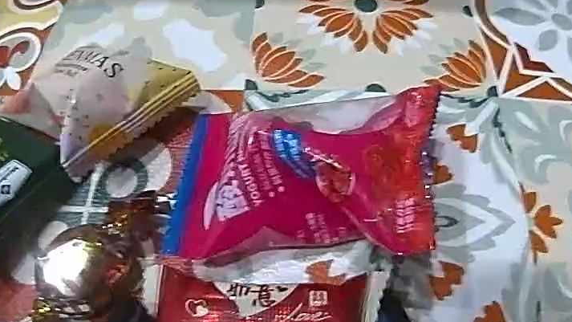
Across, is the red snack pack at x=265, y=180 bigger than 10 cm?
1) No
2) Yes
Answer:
1)
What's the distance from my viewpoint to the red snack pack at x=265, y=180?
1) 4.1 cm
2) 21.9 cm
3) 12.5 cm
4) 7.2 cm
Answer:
3)
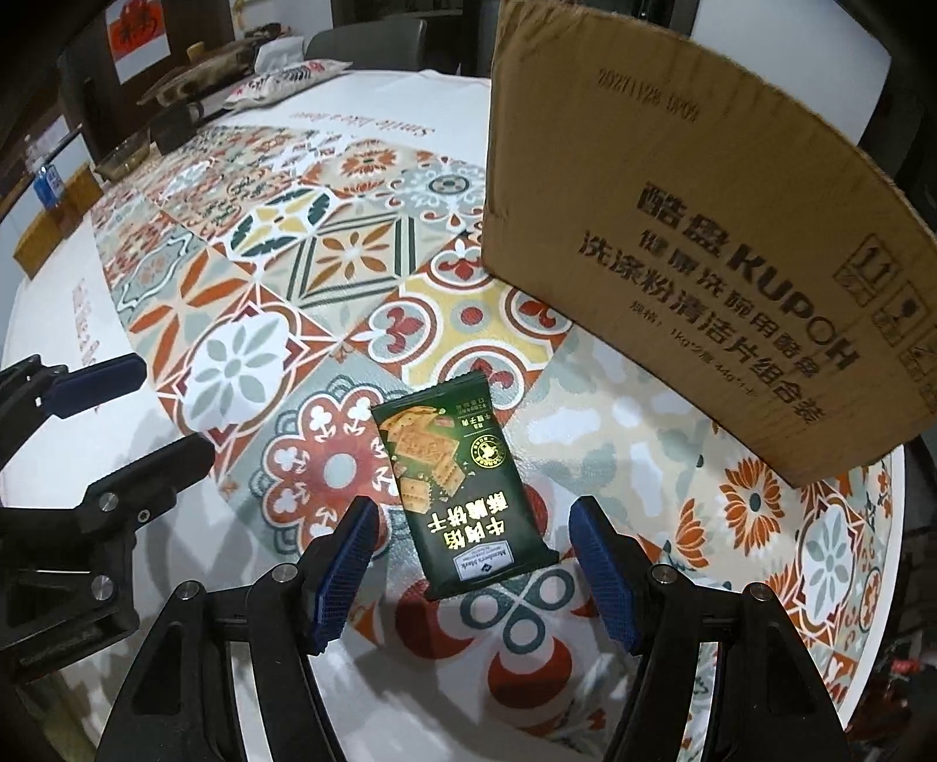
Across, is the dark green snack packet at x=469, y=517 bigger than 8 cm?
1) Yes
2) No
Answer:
2)
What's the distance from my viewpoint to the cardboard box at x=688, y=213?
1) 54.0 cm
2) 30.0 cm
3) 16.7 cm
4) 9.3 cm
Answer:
4)
